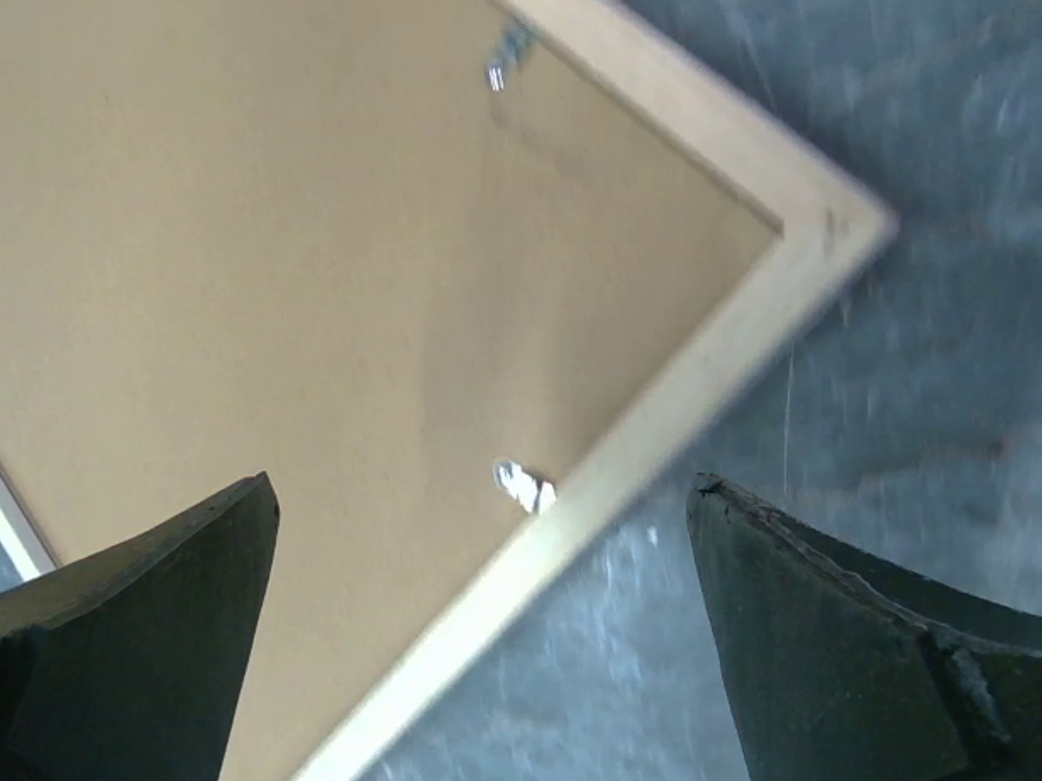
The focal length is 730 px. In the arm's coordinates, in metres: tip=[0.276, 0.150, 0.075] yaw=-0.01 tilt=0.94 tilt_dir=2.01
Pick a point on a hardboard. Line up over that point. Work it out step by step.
Hardboard: at (254, 253)
Spot straight below the gripper: (600, 454)
Error right in the image ≈ -0.135 m
Error up in the image ≈ 0.065 m
Image right, in the arm's axes = (cos(yaw), sin(yaw)) = (cos(-0.01), sin(-0.01)) = (1.000, -0.010)
Image up, in the arm's axes = (-sin(yaw), cos(yaw)) = (0.010, 1.000)
Move = error right · image right + error up · image up = -0.135 · (1.000, -0.010) + 0.065 · (0.010, 1.000) = (-0.134, 0.066) m
Goal = tip + move = (0.276, 0.150) + (-0.134, 0.066) = (0.142, 0.216) m
Length of the move = √((-0.134)² + 0.066²) = 0.149 m
Lined up to begin with (within 0.02 m)? 0.149 ≥ 0.02, so no
